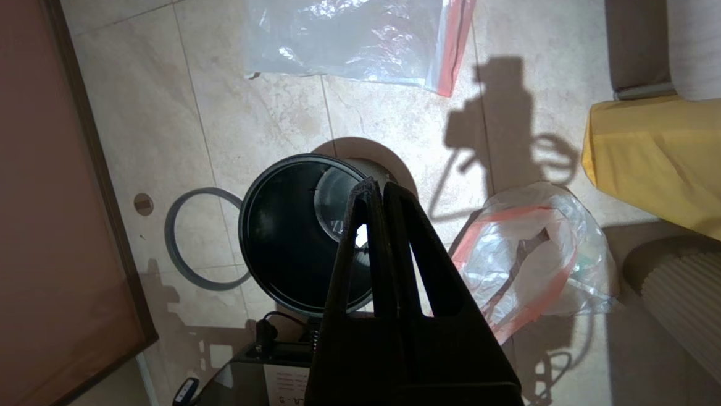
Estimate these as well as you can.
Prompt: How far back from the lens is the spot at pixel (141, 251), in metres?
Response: 1.030 m

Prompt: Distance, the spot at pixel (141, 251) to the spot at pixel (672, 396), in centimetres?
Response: 125.5 cm

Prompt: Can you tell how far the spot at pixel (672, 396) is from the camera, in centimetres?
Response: 78.6 cm

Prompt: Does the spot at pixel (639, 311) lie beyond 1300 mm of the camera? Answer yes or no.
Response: No

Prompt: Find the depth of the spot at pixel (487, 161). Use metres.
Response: 0.790 m

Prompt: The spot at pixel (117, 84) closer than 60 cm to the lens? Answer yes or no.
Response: No

